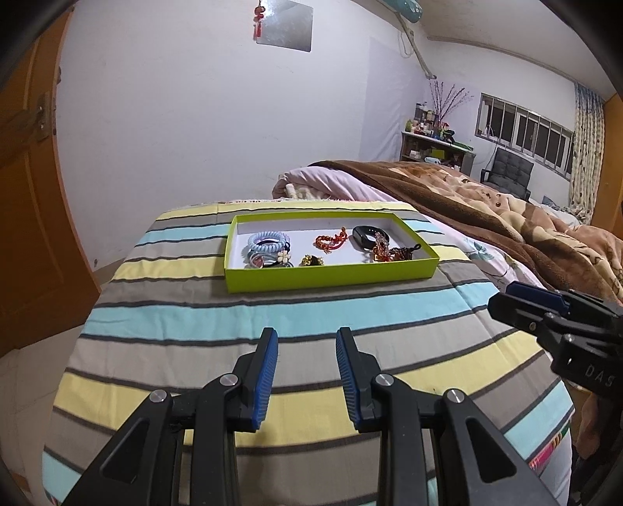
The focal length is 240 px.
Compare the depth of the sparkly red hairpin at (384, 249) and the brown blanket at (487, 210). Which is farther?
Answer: brown blanket
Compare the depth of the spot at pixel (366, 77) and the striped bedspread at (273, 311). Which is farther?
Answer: spot at pixel (366, 77)
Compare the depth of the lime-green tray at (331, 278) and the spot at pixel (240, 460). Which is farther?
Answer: lime-green tray at (331, 278)
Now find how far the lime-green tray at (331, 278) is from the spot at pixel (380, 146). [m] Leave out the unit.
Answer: 2.179
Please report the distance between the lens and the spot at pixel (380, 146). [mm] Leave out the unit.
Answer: 1980
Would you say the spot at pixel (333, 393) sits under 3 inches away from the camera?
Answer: No
